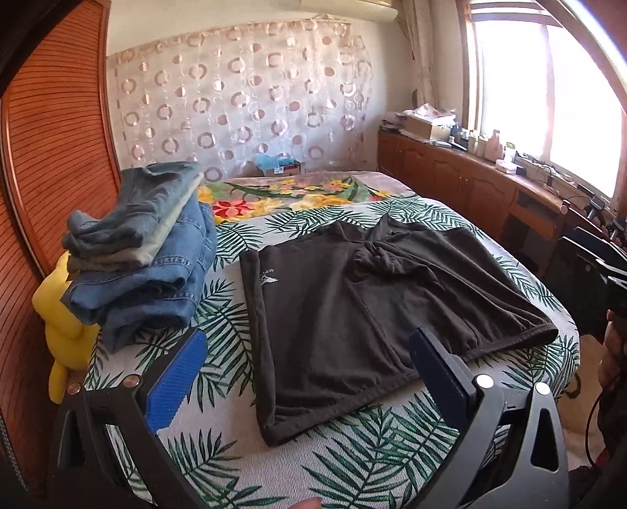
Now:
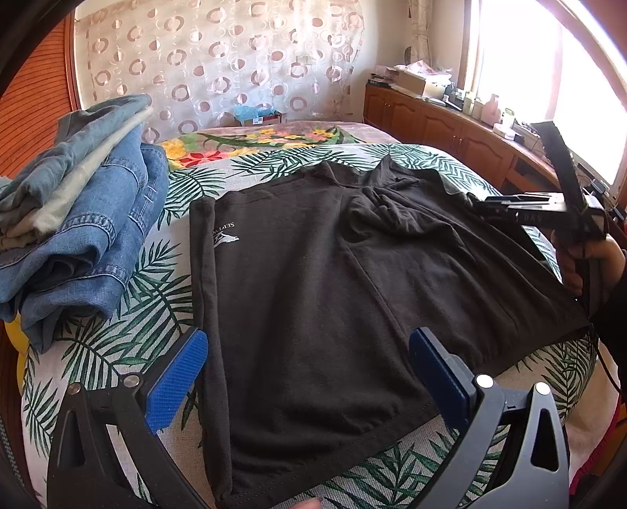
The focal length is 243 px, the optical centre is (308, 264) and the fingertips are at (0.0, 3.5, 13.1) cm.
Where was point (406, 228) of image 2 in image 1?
[392, 271]
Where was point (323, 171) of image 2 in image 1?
[336, 230]
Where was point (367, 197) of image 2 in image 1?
[367, 249]
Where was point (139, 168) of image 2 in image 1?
[202, 225]
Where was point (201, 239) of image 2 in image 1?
[252, 279]
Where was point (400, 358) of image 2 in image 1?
[381, 350]
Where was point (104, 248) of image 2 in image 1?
[186, 280]
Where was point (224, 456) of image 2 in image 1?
[271, 403]
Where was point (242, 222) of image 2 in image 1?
[279, 268]
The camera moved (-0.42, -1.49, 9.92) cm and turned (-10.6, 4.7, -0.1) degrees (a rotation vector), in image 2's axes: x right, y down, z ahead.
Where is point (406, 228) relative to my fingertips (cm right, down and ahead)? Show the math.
Match in image 1: (392, 271)
Lens distortion: small
Without the rotation = (392, 271) rotated by (10.6, -4.7, 0.1) degrees = (371, 226)
Shift in x = 371 - 406 = -35 px
Pixels from centre = 371 - 308 = 63 px
Depth = (focal length * move right - pixels from centre * move ahead) / shift = (243 * (-0.42) - 63 * 9.92) / (-35) = (-102.06 - 624.96) / (-35) = -727.02 / (-35) = 20.8 cm
Right of the camera ~ 9.0 cm
Down from the camera ~ -3.2 cm
From the fingertips = (right, down, depth) - fingertips = (9.0, -3.2, 20.8) - (0.0, 3.5, 13.1) = (9.0, -6.7, 7.7) cm
Would the fingertips close on that exact spot? no
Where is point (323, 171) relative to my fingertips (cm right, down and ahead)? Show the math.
Match in image 1: (336, 230)
Lens distortion: too large to triangulate
Depth by eye ~ 27.8 cm
Right of the camera ~ 1.8 cm
Down from the camera ~ -11.1 cm
From the fingertips = (right, down, depth) - fingertips = (1.8, -11.1, 27.8) - (0.0, 3.5, 13.1) = (1.8, -14.6, 14.7) cm
Would the fingertips close on that exact spot? no
